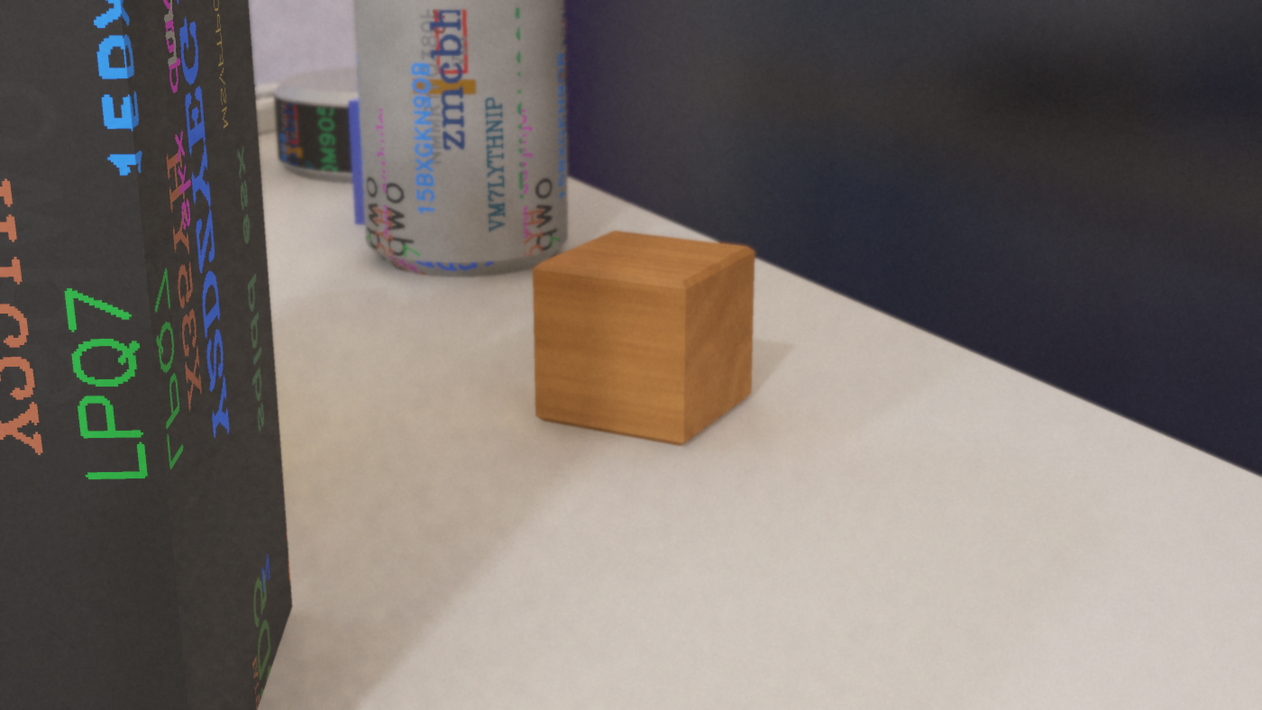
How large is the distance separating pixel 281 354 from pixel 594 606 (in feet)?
0.533

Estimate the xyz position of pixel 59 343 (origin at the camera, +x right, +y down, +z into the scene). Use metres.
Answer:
(-0.064, -0.001, 0.175)

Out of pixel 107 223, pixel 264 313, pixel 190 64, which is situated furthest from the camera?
pixel 264 313

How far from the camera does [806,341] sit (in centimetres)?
41.1

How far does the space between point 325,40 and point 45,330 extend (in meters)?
3.623

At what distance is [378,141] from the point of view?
464 millimetres

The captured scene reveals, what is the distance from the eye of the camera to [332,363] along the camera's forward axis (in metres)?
0.393

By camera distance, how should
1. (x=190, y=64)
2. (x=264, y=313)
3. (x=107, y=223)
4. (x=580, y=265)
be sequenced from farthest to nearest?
(x=580, y=265), (x=264, y=313), (x=190, y=64), (x=107, y=223)

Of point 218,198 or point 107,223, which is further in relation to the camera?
point 218,198

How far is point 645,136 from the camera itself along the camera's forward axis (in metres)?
0.819

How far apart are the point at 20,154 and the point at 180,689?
0.066 metres

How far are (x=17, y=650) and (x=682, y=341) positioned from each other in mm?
170

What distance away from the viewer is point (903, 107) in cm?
61.5

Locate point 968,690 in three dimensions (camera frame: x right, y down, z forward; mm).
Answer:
(51, 51, 240)

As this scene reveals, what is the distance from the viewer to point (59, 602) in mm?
185

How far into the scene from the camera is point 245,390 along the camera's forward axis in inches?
8.96

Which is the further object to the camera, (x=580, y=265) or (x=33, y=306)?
(x=580, y=265)

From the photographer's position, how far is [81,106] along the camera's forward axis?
0.549 feet

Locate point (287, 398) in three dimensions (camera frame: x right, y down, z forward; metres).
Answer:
(-0.080, 0.010, 0.368)

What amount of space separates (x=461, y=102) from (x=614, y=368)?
0.142m

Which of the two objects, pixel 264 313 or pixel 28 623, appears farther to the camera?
pixel 264 313

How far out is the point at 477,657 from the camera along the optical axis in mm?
250

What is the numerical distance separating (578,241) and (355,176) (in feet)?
0.266
